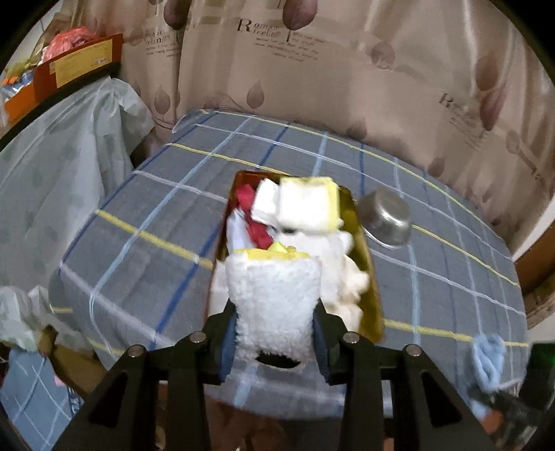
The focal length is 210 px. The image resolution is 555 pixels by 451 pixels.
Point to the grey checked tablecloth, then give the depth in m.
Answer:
(146, 208), 0.284 m

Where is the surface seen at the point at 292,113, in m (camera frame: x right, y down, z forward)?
(0.050, -0.342, 0.505)

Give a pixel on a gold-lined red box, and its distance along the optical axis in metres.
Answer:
[368, 264], 0.235 metres

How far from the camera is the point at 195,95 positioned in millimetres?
475

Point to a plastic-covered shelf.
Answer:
(59, 160)

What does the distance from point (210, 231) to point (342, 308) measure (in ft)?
0.638

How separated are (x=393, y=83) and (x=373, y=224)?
1.232 feet

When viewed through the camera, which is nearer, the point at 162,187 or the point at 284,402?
the point at 284,402

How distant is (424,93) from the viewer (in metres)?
0.339

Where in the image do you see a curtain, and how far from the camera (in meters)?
(347, 69), 0.354 meters

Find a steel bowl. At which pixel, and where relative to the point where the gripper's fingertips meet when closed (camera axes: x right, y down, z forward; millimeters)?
(387,217), offset (185, -71, 180)

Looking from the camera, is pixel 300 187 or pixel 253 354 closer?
pixel 253 354

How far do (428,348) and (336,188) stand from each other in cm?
26.6

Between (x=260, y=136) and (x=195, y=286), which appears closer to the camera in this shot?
(x=195, y=286)

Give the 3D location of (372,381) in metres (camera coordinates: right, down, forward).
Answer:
(0.030, 0.044, 0.050)

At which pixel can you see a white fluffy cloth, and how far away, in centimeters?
(274,302), 9.8 centimeters

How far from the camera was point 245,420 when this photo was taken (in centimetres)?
15.3

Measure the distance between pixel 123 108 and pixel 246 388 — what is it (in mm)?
876

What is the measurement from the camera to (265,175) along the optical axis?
0.983 ft

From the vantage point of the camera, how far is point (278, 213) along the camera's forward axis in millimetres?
259

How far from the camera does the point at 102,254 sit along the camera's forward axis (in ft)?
0.735

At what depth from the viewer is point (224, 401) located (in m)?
0.164

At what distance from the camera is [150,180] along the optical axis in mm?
321
